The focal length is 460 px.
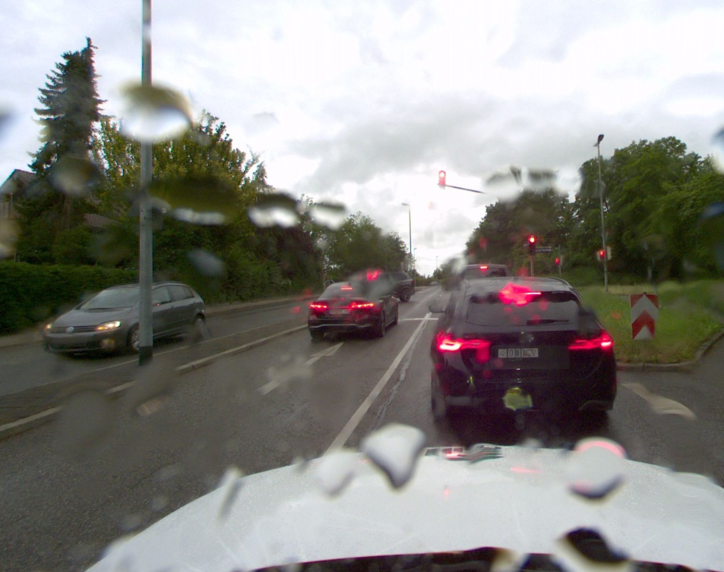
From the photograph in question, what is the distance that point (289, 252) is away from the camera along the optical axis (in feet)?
140

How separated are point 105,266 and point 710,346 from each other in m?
25.5

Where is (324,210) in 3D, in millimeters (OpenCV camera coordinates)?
(-5226, -12113, 77575)

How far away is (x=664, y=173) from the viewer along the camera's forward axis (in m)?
35.9

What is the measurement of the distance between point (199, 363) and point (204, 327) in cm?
575

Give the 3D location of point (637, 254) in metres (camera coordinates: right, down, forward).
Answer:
(28.20, -3.12, 42.60)

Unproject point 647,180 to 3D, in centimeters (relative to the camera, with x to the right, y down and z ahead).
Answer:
(2847, -1041, 4116)

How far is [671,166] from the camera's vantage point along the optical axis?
36.1m

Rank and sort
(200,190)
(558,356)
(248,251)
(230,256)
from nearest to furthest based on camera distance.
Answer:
(558,356) → (200,190) → (230,256) → (248,251)

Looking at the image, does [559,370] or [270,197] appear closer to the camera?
[559,370]

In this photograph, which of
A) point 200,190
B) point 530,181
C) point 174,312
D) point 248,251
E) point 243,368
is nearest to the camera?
point 243,368

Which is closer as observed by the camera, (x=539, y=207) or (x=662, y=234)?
(x=662, y=234)

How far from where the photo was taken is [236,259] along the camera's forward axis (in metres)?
34.0

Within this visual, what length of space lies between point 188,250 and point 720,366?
84.1 feet

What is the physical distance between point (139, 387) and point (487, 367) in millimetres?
5478

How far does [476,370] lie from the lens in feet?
13.6

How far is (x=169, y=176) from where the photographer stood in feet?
88.1

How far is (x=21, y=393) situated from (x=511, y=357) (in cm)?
666

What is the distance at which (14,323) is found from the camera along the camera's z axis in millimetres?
17644

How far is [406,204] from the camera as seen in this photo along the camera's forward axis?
55.9 metres

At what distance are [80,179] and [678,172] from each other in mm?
43438

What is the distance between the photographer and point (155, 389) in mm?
7443

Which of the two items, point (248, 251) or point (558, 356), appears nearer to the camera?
point (558, 356)
